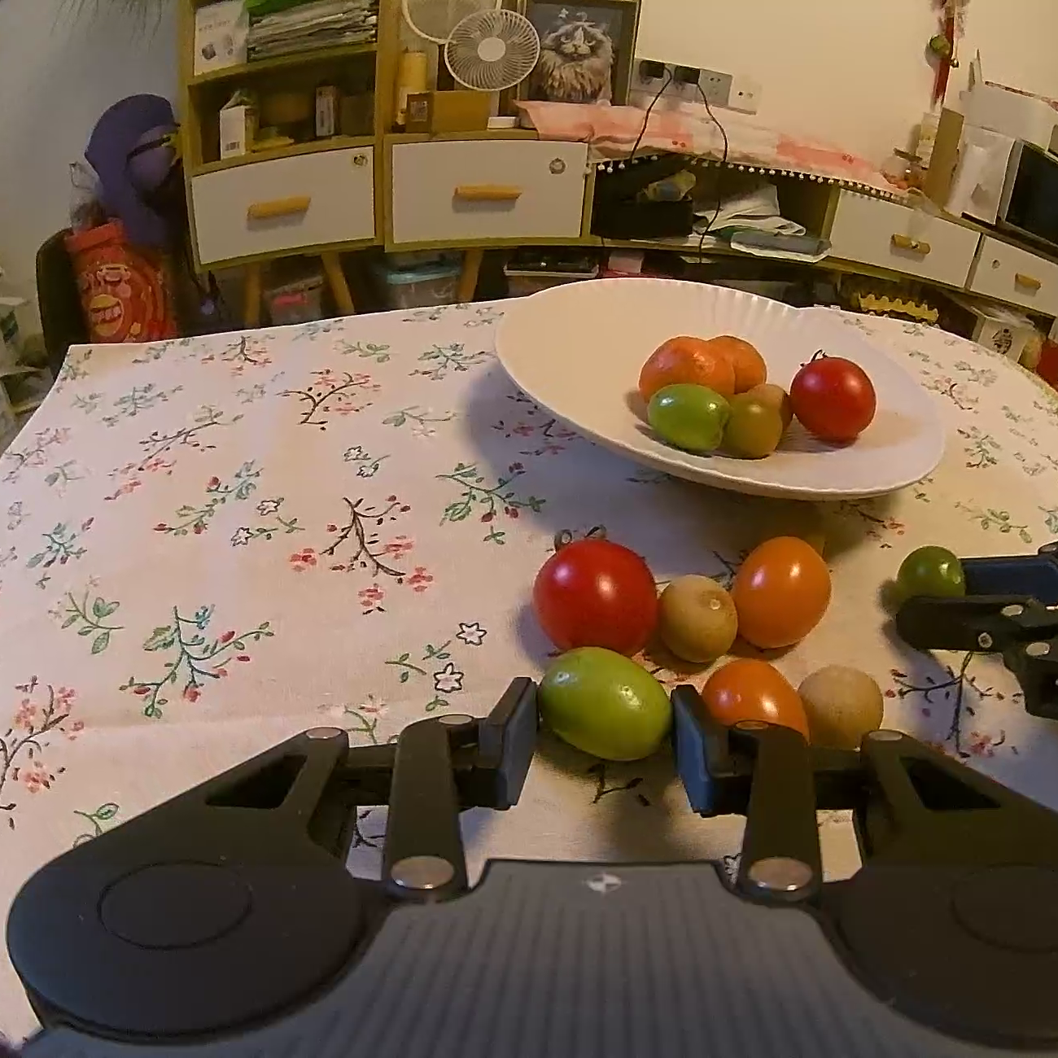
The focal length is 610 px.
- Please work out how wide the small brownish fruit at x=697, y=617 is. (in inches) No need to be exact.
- 1 in.
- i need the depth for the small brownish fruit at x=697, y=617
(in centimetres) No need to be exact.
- 18 cm.
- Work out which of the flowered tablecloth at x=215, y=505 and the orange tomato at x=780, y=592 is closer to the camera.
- The orange tomato.
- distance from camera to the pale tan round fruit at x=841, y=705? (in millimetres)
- 153 mm.
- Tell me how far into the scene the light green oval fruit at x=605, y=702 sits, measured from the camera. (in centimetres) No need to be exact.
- 14 cm.
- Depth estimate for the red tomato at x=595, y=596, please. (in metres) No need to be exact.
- 0.17 m.
